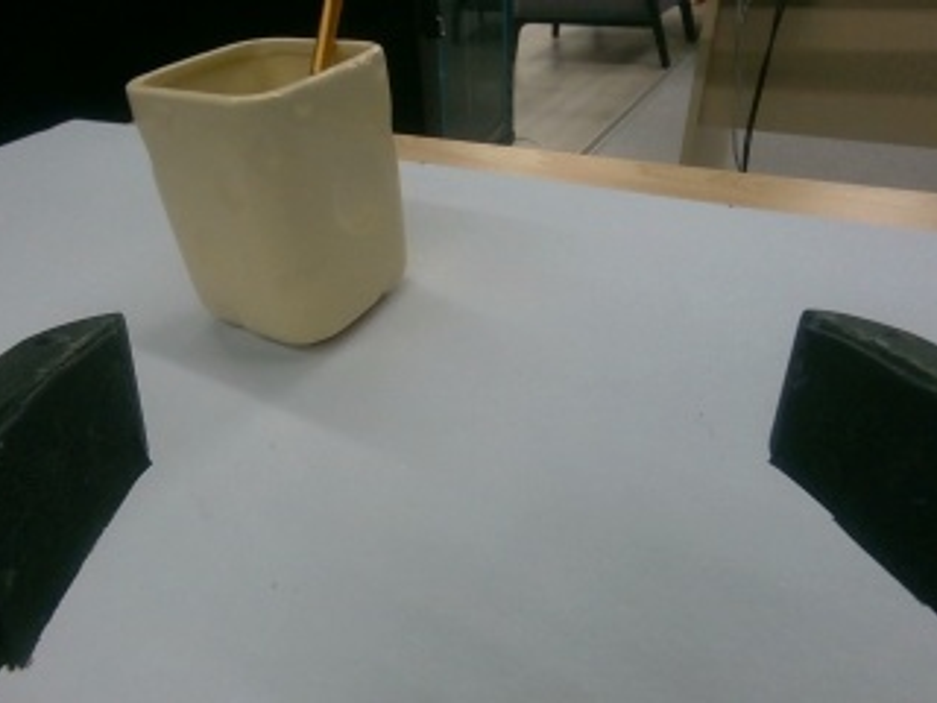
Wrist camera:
Operator: Is the cup @ <267, 139>'s width under 0.16 metres?
Robot: yes
Operator: How far away does the cup @ <267, 139> sit from the point where this was shot? Round it.
Robot: That's 0.22 metres.
